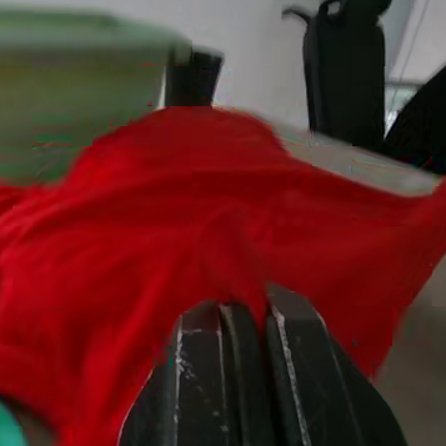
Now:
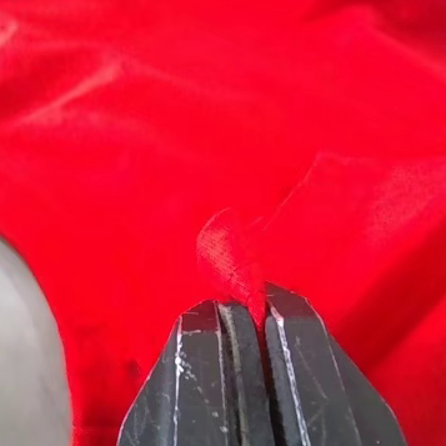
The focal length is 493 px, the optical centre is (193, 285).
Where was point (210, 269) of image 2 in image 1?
moved
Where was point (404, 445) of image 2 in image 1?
on the gripper
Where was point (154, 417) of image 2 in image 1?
on the gripper
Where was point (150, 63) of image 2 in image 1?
out of view
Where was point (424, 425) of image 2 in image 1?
out of view
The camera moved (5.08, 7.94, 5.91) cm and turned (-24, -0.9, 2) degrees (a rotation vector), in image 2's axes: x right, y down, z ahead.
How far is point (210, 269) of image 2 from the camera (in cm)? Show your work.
In image 1: it moved, so can't triangulate
Depth ≈ 10.8 cm
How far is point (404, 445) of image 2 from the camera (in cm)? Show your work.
In image 1: it moves with the camera, so can't triangulate
Depth ≈ 5.9 cm
